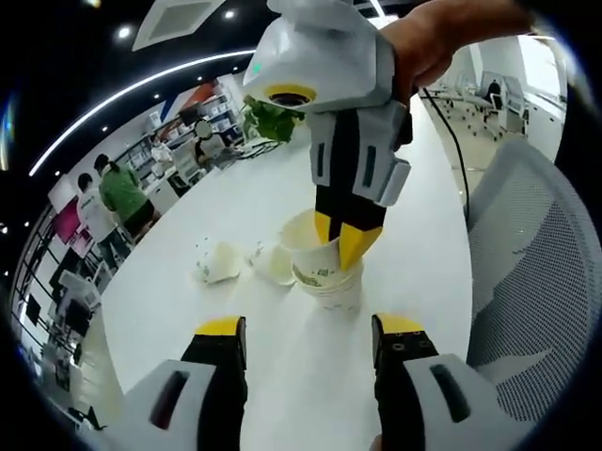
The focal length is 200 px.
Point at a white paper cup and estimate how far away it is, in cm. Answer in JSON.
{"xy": [316, 260], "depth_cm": 17.0}
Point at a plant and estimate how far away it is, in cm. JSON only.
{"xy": [273, 121], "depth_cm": 71.1}
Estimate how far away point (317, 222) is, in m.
0.183
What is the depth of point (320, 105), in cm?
11.4
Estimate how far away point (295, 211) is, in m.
0.463
